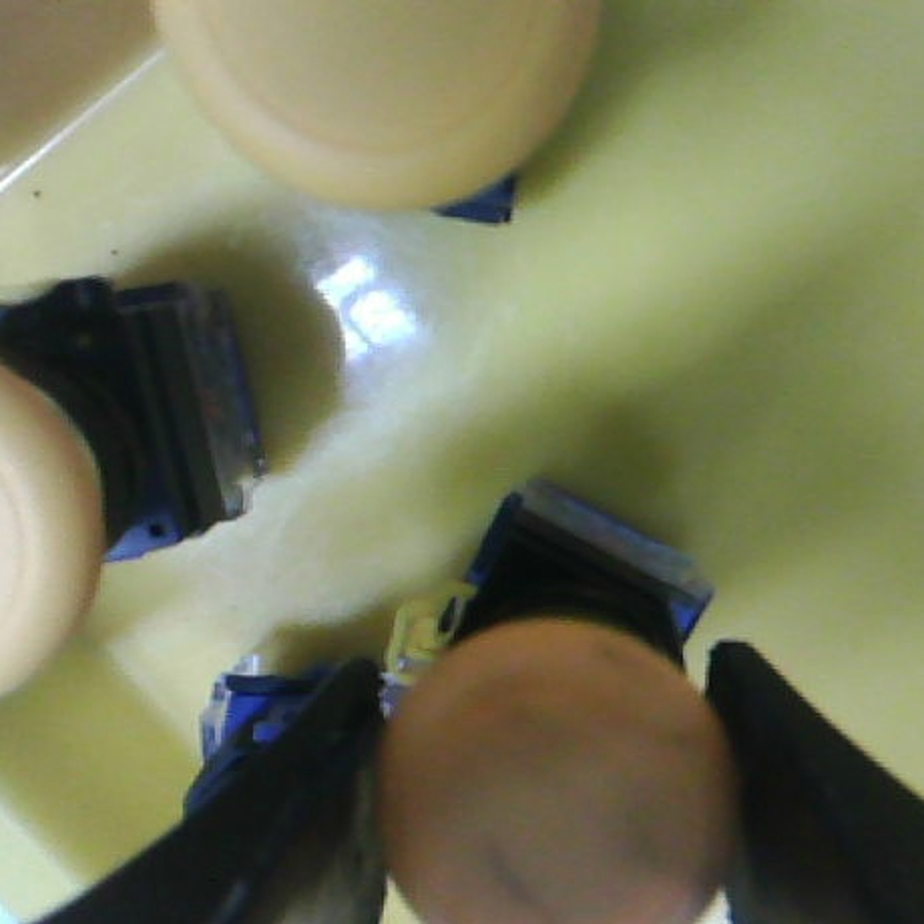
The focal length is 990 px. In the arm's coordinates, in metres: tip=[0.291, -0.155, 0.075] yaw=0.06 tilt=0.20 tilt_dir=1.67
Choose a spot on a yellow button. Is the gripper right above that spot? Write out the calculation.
Yellow button: at (1, 481)
Going straight down, the gripper lands at: (561, 730)
Gap right in the image: about -0.052 m
Gap up in the image: about 0.035 m
Image right, in the arm's axes = (cos(yaw), sin(yaw)) = (cos(0.06), sin(0.06)) = (0.998, 0.060)
Image up, in the arm's axes = (-sin(yaw), cos(yaw)) = (-0.060, 0.998)
Move = gap right * image right + gap up * image up = -0.052 * (0.998, 0.060) + 0.035 * (-0.060, 0.998) = (-0.054, 0.032) m
Goal = tip + move = (0.291, -0.155) + (-0.054, 0.032) = (0.237, -0.123) m
Length of the move = sqrt((-0.054)^2 + 0.032^2) = 0.063 m
Lined up (within 0.02 m)? 0.063 >= 0.02, so no
